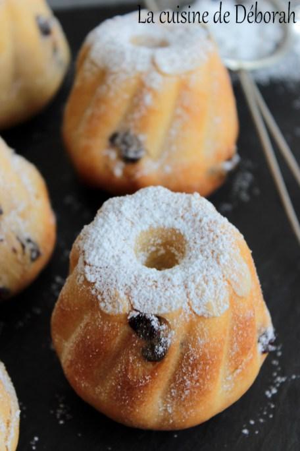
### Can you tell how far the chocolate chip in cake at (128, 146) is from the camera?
0.361 meters

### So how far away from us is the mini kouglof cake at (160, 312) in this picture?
0.290 meters

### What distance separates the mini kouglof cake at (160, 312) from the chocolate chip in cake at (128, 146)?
0.091 meters

